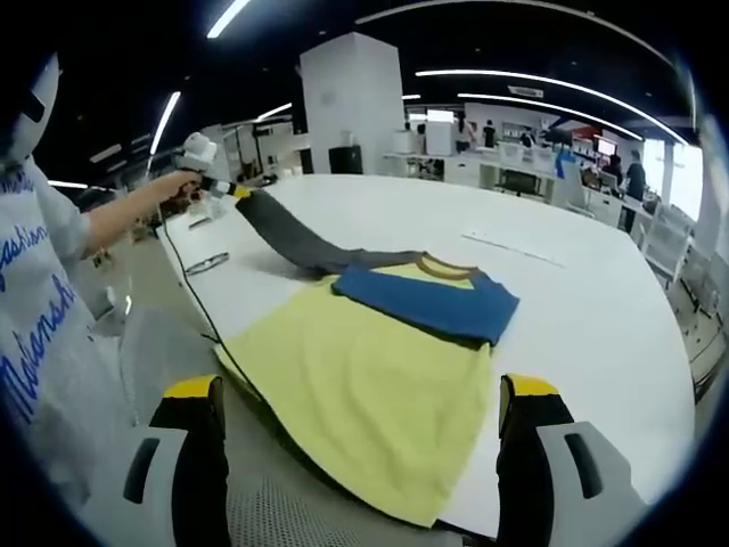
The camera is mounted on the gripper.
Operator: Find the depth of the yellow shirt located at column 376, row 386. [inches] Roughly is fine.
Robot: 10 in
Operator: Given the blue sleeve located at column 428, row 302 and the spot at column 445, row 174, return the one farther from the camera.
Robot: the spot at column 445, row 174
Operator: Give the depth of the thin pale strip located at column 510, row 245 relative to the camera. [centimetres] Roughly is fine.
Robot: 53 cm
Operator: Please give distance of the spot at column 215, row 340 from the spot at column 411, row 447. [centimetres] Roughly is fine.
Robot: 34 cm
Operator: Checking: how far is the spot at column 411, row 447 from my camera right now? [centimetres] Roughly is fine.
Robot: 19 cm
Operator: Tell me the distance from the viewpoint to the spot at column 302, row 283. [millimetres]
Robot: 474 mm
